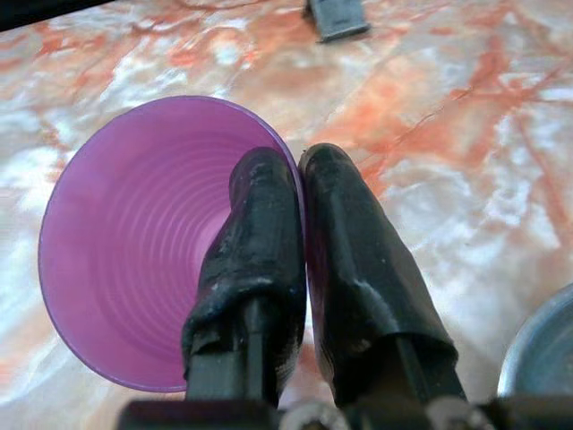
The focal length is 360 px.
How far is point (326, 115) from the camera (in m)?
0.354
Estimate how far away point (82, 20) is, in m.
0.567
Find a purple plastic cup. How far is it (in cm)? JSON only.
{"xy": [138, 210], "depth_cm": 12.6}
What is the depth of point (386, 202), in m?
0.283
